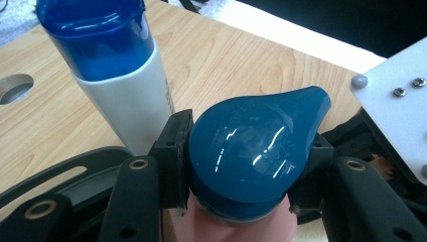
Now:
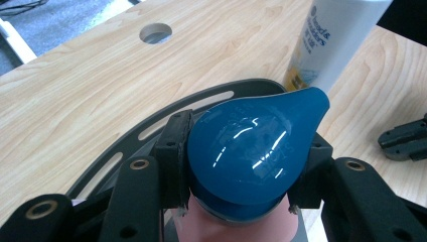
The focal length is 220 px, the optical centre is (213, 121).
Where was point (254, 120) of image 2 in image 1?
moved
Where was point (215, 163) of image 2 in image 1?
moved
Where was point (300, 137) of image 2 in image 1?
on the gripper
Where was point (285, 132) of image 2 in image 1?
moved
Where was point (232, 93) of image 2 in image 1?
[84, 168]
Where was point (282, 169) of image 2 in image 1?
moved
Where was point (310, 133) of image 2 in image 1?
on the gripper
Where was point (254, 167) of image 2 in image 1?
moved
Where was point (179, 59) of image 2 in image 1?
[36, 122]
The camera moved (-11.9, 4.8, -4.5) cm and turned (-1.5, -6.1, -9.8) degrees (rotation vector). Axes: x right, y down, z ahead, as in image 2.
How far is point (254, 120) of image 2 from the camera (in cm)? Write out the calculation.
In image 1: it moved, so can't triangulate
Depth by eye: about 7.9 cm
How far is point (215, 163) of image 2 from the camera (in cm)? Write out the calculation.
In image 1: it moved, so can't triangulate
Depth by eye: about 7.5 cm
